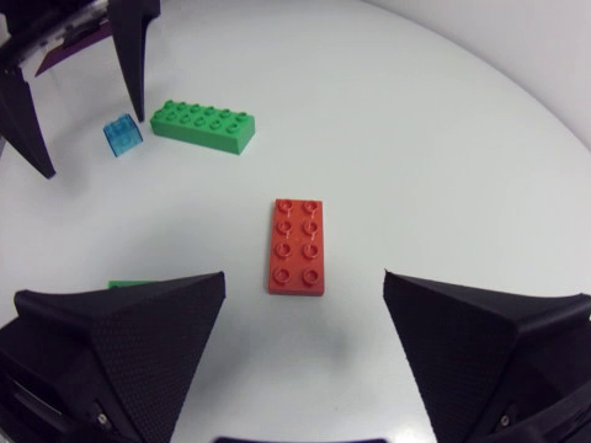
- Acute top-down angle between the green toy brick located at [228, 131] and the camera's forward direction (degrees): 74
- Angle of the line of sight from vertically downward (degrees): 33
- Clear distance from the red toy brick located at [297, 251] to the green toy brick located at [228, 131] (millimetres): 61
